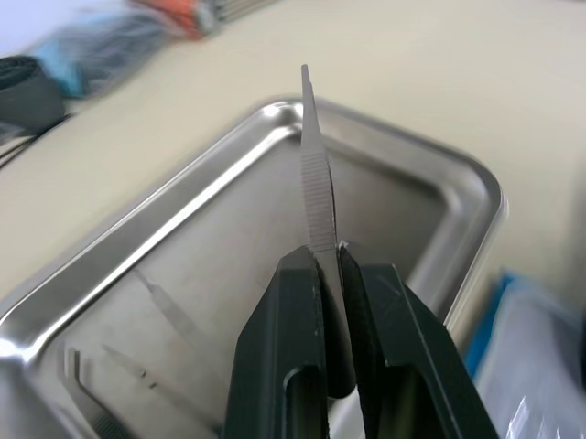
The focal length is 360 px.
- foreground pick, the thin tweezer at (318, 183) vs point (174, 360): thin tweezer at (318, 183)
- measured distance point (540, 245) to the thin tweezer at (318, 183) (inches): 7.8
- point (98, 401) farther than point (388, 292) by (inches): 4.8
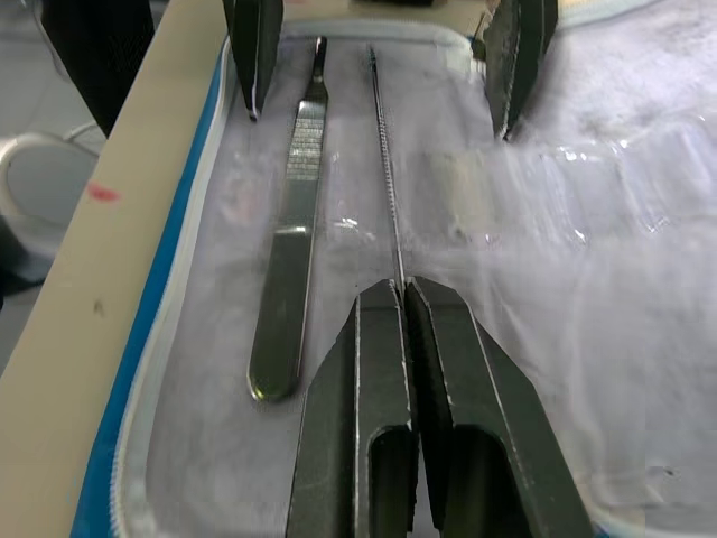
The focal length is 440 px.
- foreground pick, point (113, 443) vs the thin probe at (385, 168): point (113, 443)
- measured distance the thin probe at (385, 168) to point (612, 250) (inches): 2.5
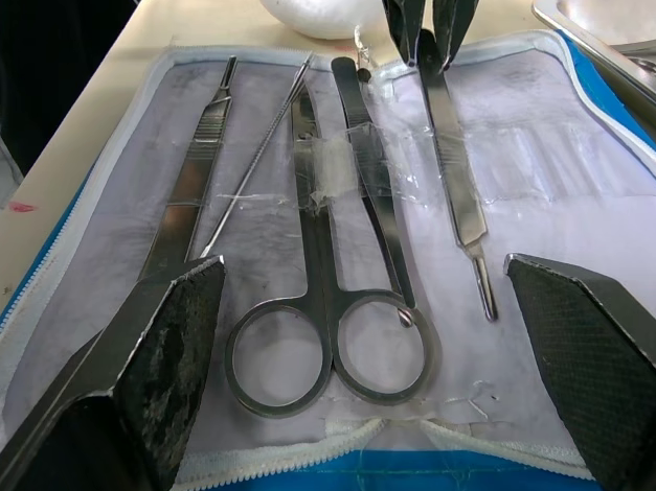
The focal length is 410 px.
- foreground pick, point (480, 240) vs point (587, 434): point (587, 434)
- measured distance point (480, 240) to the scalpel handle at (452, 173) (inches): 1.0
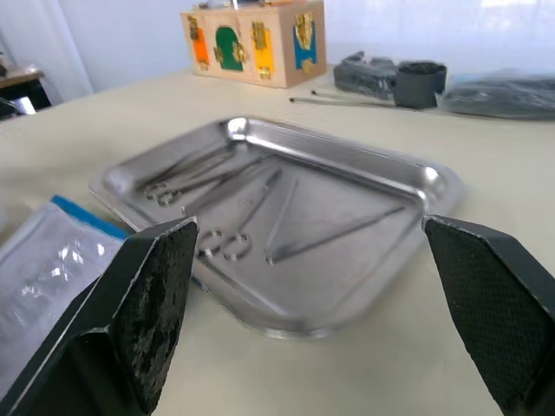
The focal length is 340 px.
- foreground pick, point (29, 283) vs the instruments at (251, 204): point (29, 283)
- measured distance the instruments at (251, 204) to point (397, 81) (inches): 11.6
